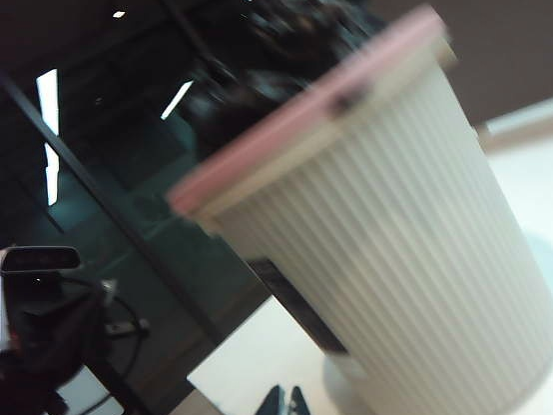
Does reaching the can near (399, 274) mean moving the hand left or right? For the can near (399, 274), it's right.
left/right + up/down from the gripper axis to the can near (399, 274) Move 5.6 cm right and 11.4 cm down.
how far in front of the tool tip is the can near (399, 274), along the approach 17.8 cm forward.
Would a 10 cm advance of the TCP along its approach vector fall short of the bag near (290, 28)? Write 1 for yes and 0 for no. 1
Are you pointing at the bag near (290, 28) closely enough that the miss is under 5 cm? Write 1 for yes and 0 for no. 1
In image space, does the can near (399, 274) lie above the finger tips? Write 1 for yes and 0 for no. 1.
